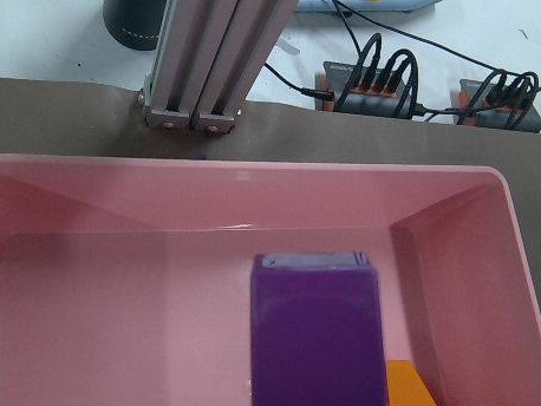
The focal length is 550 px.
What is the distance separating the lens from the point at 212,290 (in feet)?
1.238

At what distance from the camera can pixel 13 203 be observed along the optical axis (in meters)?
0.309

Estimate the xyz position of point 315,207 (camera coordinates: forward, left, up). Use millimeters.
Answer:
(380, -32, -3)

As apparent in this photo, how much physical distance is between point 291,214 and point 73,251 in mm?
147

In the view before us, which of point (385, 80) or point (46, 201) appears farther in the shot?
point (385, 80)

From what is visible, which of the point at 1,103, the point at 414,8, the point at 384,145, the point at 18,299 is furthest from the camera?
the point at 414,8

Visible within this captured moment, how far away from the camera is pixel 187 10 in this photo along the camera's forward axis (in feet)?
0.949

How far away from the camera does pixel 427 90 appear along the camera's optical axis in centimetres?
65.4

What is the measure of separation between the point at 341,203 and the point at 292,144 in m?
0.082

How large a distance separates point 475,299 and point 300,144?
6.92 inches

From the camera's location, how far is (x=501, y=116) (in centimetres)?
62.3

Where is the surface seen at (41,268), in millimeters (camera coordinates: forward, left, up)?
(348, 145, -42)

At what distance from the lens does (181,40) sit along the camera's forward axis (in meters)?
0.314

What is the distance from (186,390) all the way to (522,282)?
0.225 m

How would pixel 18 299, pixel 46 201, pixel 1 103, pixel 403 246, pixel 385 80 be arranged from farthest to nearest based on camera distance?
pixel 385 80 > pixel 403 246 > pixel 1 103 > pixel 18 299 > pixel 46 201

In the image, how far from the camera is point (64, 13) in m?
0.540

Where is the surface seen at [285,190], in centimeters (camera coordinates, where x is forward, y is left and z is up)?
(34.3, -0.9, 0.8)

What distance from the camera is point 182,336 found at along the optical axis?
36.1 cm

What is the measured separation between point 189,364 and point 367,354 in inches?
9.89

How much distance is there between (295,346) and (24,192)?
0.735 ft

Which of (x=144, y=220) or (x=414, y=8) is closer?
(x=144, y=220)

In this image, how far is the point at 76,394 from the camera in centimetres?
33.0

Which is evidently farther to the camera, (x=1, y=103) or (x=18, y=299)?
(x=1, y=103)
